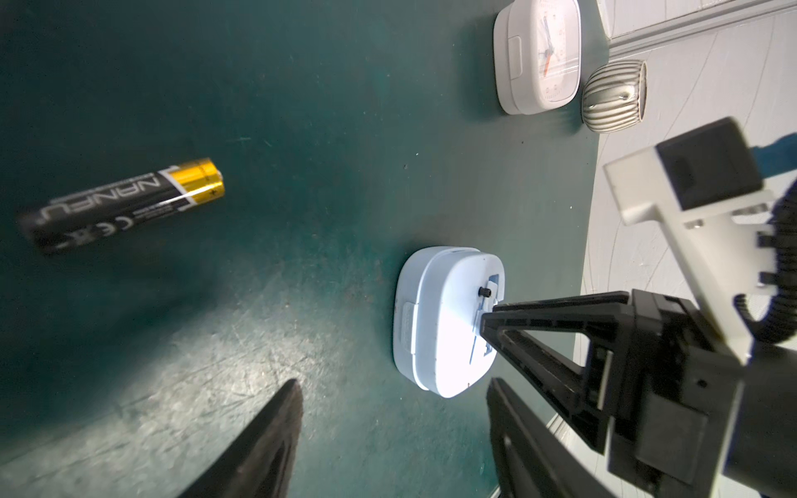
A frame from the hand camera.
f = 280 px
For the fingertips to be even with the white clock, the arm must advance 21 cm.
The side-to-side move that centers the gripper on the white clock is 12 cm right.
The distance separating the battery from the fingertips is 10 cm.
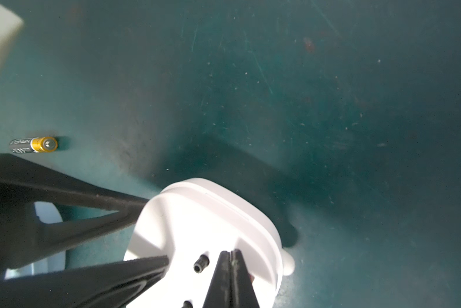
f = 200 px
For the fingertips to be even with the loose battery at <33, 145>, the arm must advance 11 cm.
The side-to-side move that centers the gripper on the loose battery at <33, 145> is 19 cm left.
